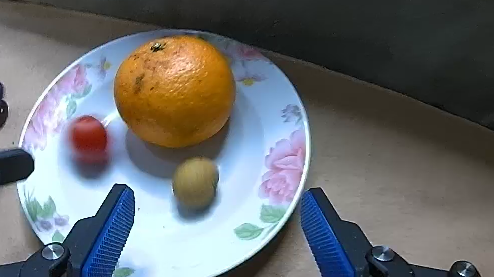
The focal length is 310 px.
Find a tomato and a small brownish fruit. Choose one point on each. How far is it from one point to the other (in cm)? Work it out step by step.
Tomato: pixel (88, 137), depth ≈ 17.0 cm
Small brownish fruit: pixel (196, 182), depth ≈ 15.9 cm
Difference in the image plane ≈ 6.8 cm
Depth difference = 17.0 − 15.9 = 1.1 cm
Distance = √(difference in the image plane² + depth difference²) = √(6.8² + 1.1²) = 6.9 cm
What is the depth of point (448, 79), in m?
0.170
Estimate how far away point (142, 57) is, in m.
0.170
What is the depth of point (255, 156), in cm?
17.8
